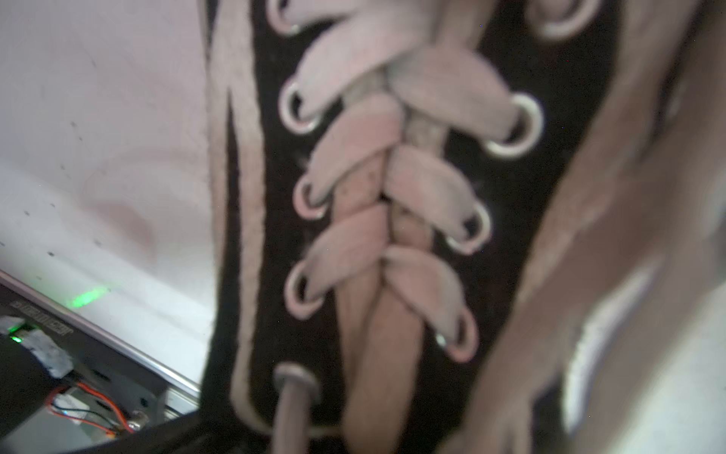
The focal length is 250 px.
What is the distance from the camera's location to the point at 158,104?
10.0 centimetres

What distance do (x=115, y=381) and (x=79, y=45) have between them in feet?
0.64

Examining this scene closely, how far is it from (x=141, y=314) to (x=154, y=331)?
1.3cm

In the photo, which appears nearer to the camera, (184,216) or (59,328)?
(184,216)

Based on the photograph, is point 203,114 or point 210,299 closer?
point 203,114

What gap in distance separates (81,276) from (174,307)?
67mm

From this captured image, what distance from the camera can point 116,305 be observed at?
0.16 m

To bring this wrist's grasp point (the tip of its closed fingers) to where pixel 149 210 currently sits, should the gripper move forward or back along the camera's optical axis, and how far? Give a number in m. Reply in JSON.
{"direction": "forward", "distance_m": 0.028}

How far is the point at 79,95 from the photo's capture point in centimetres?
10.7

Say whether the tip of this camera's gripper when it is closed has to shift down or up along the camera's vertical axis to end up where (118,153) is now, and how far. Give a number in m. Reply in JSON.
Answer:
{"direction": "up", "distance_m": 0.081}

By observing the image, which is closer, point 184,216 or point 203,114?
point 203,114

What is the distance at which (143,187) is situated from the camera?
0.12 m

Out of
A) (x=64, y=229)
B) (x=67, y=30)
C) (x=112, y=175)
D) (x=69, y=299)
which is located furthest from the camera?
(x=69, y=299)

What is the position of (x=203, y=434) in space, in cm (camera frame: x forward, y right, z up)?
(6.7, -3.9, -5.1)

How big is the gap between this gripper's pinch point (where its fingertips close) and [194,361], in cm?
12.8

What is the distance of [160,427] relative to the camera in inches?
2.53

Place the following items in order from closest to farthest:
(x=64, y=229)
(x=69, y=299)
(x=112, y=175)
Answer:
(x=112, y=175), (x=64, y=229), (x=69, y=299)

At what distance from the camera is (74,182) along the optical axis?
128 mm

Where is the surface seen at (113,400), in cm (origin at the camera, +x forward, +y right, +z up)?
(19.0, -17.8, -12.1)

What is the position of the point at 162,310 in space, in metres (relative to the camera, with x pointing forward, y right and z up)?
(0.152, -0.113, -0.046)

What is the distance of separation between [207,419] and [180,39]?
11.3 cm

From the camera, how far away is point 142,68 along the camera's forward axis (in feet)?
0.32

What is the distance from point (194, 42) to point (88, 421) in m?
0.29

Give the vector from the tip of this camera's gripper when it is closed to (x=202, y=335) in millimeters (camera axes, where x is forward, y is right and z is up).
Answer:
(57, -90, -10)

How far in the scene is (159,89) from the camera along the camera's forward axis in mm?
98

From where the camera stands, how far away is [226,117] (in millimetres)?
68

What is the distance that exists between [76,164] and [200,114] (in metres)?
0.08
